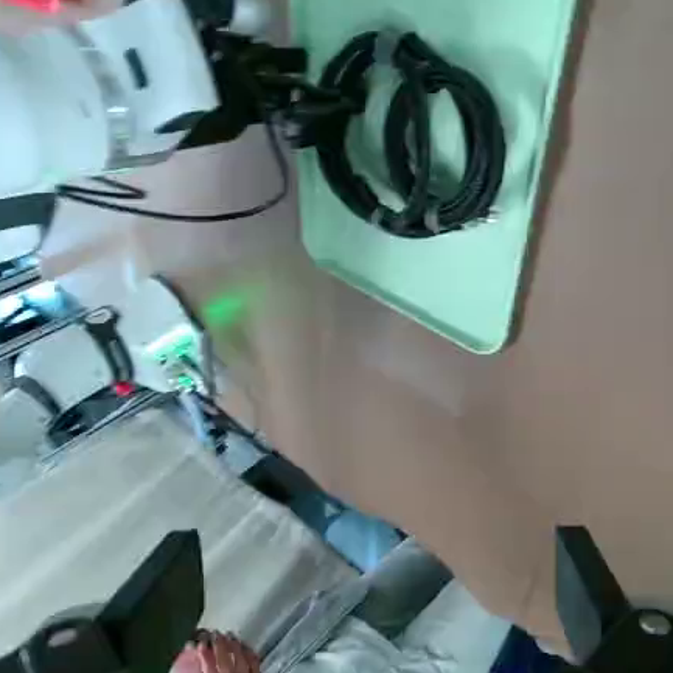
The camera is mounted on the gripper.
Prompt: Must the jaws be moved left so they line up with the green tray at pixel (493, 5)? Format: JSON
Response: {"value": false}

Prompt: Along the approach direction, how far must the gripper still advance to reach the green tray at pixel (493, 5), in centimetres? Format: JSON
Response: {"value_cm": 30.0}

